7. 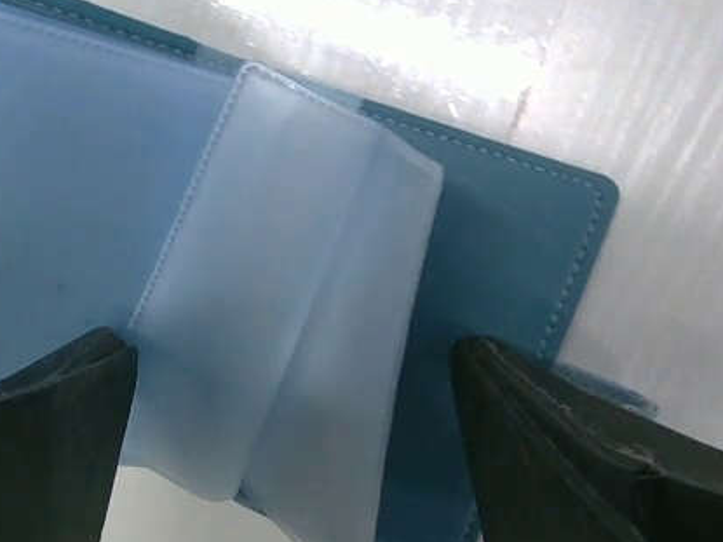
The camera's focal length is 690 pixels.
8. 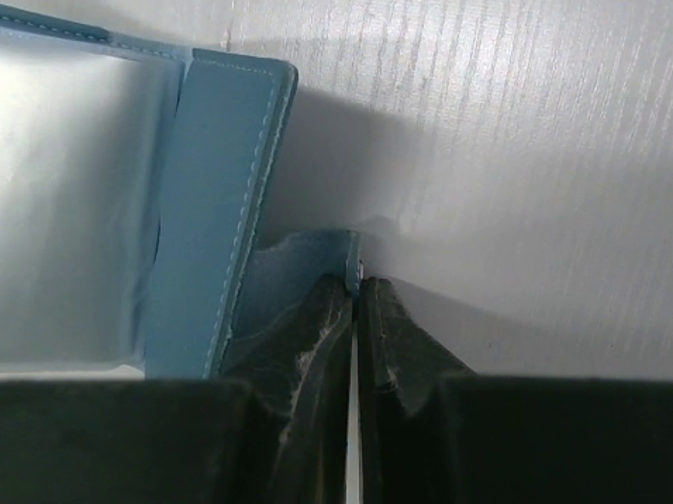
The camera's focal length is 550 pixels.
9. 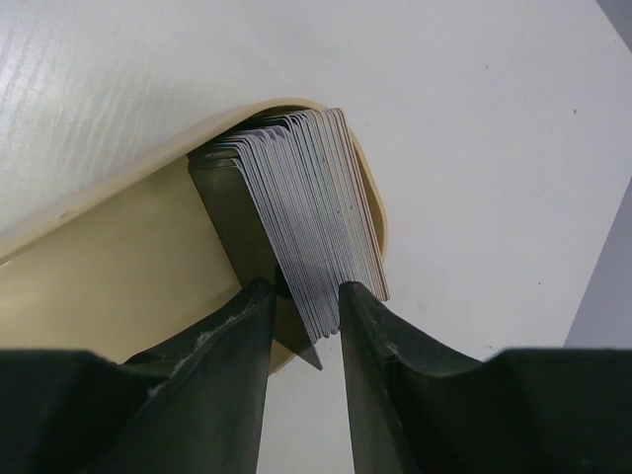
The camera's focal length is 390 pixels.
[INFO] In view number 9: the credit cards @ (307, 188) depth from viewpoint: 5.1 in
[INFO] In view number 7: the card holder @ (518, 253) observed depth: 5.8 in
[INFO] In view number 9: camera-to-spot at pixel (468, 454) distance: 1.4 in
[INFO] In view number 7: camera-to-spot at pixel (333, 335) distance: 5.3 in
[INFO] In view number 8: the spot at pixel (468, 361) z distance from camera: 5.7 in
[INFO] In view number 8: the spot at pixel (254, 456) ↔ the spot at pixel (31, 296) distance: 4.9 in
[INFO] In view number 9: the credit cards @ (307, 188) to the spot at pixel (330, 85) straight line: 3.5 in
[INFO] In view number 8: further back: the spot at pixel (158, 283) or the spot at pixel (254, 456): the spot at pixel (158, 283)
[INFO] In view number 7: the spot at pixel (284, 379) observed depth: 5.5 in
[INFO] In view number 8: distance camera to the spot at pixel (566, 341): 5.3 in
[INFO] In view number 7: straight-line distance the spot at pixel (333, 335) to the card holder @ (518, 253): 1.7 in
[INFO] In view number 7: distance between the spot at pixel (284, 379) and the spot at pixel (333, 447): 0.7 in
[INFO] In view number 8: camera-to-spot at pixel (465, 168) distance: 5.4 in
